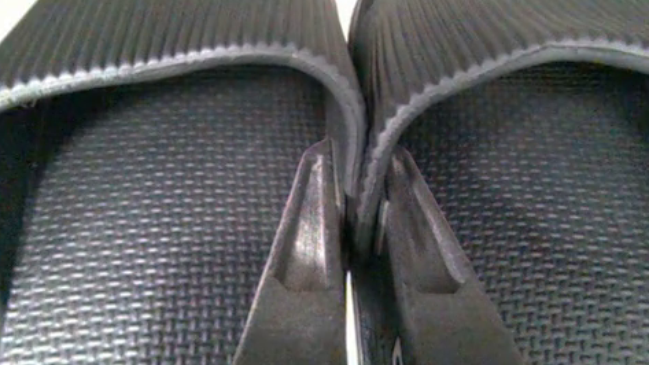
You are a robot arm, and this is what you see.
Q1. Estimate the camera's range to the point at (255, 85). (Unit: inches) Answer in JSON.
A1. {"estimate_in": 6.0}

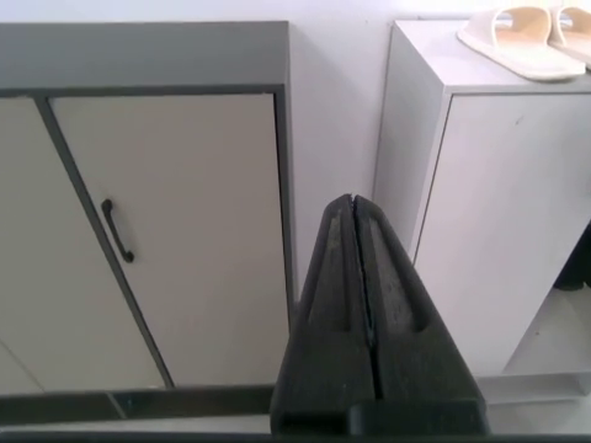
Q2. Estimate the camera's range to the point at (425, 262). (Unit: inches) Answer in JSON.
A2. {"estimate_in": 21.4}

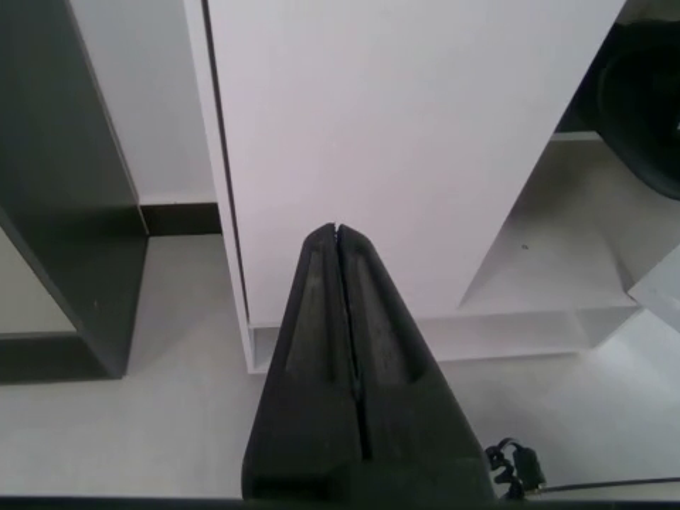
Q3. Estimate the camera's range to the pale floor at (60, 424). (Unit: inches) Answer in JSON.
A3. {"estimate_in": 20.4}

